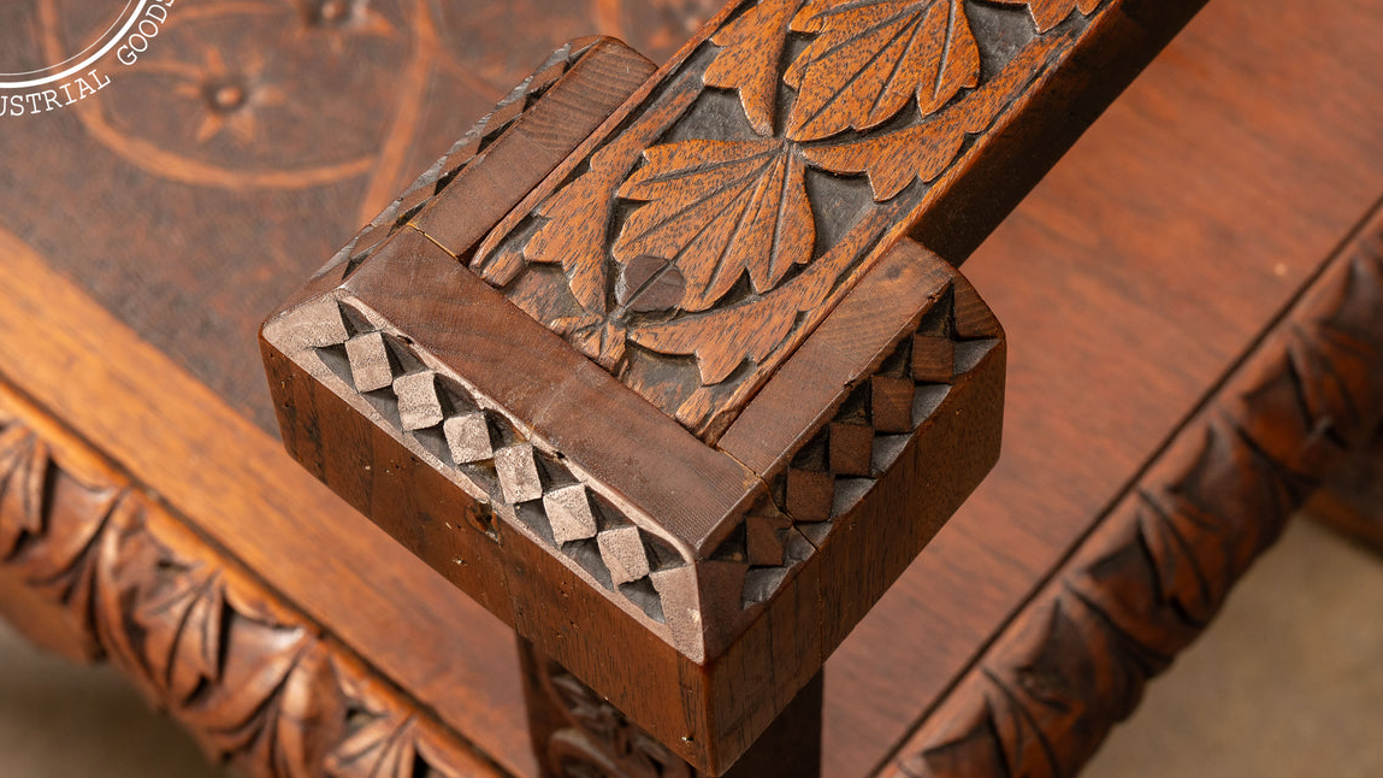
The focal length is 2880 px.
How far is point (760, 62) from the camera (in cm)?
51.9
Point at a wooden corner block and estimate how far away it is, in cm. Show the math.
Pixel: (631, 477)
Edge pixels: (271, 376), (928, 538)
Span in the image = sqrt((928 - 271)**2 + (538 - 376)**2) = 677 px
Actual span ~ 11.5 cm
Distance from the camera = focal length * actual span / span in the image = 2880 * 11.5 / 677 = 48.9 cm
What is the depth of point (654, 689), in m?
0.486
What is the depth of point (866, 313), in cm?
49.0
